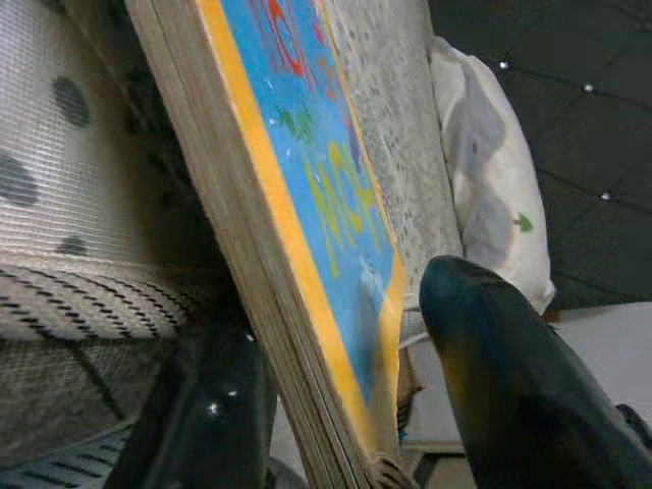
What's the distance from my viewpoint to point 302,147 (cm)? approx. 9.4 cm
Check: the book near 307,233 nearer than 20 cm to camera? yes
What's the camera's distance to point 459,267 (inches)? approx. 3.7 in
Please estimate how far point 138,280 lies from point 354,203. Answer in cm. approx. 6.5 cm
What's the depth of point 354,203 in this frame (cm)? approx. 12.4 cm
